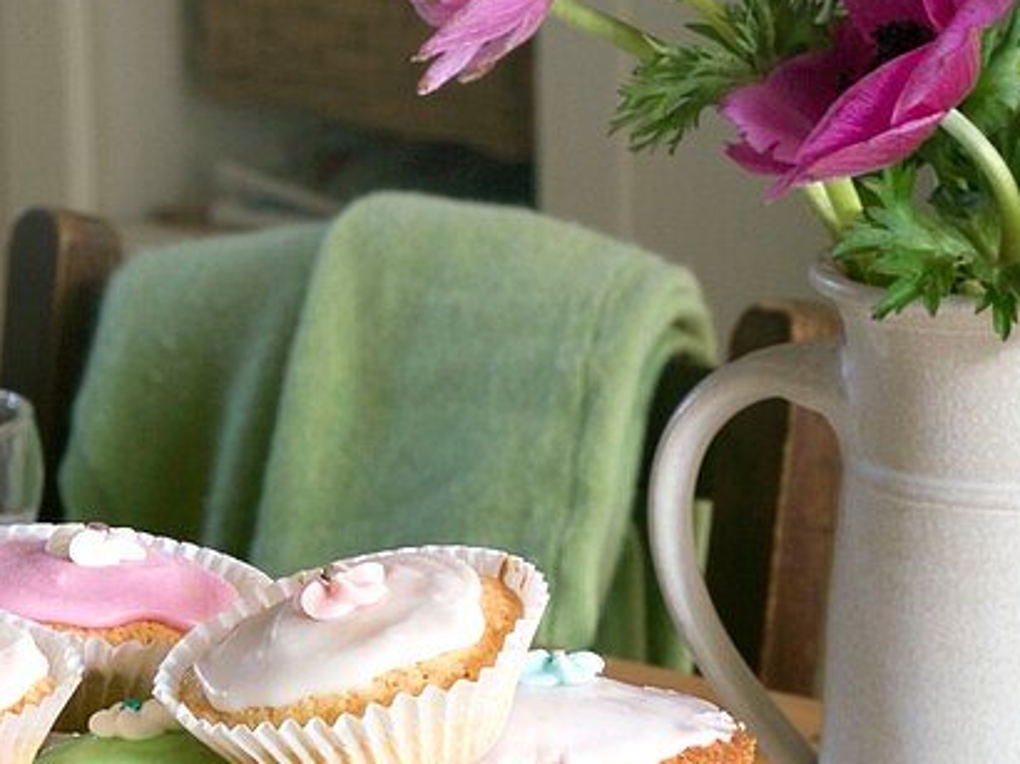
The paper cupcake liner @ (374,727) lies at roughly 121 cm from the camera.
